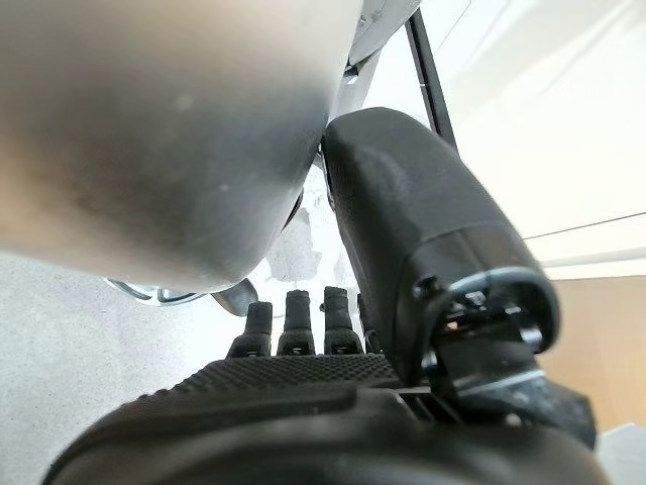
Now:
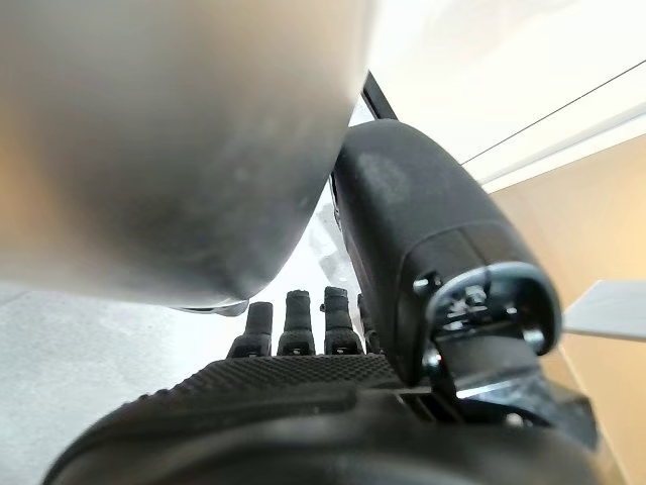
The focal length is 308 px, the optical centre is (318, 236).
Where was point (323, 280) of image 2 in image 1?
hidden
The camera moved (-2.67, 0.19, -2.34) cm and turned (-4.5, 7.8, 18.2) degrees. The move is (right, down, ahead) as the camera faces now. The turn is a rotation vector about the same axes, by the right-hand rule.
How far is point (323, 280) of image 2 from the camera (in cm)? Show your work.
Match in image 1: hidden, so can't triangulate
Depth by eye: about 69.6 cm
